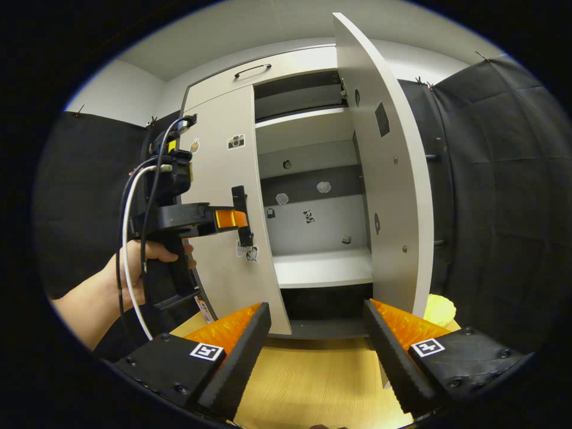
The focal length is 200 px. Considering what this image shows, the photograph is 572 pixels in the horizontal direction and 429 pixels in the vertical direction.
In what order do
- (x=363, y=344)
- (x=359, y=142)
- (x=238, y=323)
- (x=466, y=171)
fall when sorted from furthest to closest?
(x=466, y=171) > (x=363, y=344) > (x=359, y=142) > (x=238, y=323)

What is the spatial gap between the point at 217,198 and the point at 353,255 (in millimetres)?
433

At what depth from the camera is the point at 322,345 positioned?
0.466 metres

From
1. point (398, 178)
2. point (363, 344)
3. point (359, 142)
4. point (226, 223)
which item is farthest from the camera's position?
point (363, 344)

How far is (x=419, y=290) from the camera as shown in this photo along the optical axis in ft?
0.408

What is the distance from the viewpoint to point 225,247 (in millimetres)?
440

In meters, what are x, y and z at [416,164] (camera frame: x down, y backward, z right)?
(-0.046, -0.118, 0.100)

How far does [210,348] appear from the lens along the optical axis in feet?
0.223

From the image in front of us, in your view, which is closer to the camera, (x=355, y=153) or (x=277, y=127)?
(x=277, y=127)

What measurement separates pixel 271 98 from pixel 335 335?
82.7cm

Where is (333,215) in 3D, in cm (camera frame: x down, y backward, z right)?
(0.6, -66.1, 16.8)

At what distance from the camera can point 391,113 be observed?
0.426ft

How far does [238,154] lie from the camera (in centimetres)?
41.3

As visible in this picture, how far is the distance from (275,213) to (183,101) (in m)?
0.563

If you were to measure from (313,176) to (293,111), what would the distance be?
0.310 metres

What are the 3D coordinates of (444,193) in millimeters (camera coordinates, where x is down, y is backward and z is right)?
(-133, -722, 805)

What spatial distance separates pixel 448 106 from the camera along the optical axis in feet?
1.954

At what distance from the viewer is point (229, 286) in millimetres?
454

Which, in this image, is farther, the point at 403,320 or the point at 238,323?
the point at 238,323

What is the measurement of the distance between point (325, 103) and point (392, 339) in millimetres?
762

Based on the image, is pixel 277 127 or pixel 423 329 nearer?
pixel 423 329

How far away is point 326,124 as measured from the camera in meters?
0.474

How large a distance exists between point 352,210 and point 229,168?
1.452ft
